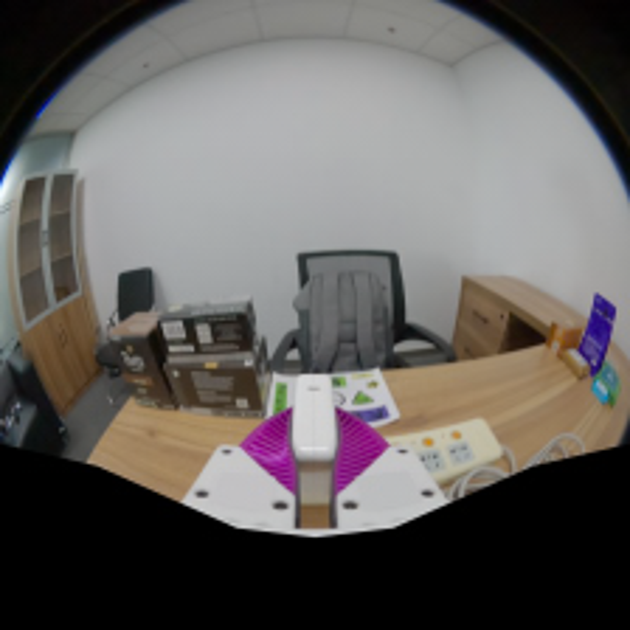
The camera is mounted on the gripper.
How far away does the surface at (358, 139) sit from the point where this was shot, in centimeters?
~116.5 cm
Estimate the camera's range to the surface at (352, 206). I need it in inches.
~52.1 in
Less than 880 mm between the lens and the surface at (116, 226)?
no
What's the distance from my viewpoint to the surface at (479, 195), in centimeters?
~129.2 cm
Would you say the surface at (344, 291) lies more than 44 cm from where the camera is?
yes
